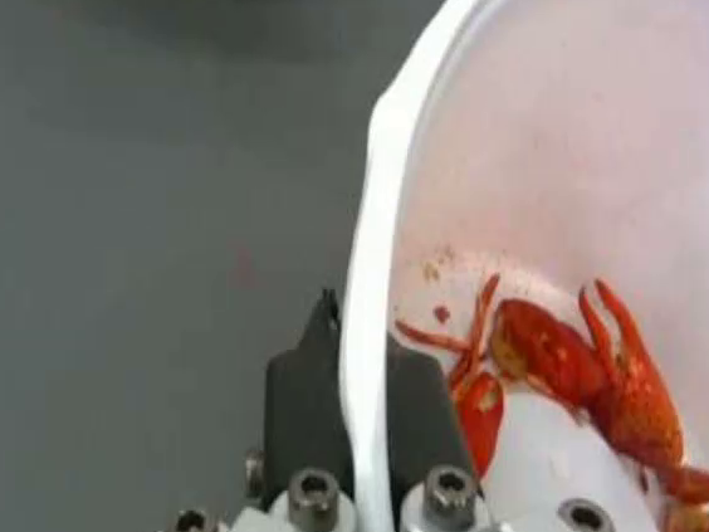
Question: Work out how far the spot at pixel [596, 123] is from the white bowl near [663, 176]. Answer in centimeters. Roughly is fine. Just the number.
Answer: 3

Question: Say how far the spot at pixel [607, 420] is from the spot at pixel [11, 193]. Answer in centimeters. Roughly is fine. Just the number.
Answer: 23

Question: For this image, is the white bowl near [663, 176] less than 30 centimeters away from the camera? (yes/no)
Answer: yes

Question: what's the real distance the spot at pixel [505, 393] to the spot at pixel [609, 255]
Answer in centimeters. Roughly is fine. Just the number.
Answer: 6

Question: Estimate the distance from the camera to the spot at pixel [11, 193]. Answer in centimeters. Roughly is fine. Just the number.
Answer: 22

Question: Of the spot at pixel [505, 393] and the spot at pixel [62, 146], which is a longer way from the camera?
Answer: spot at pixel [62, 146]

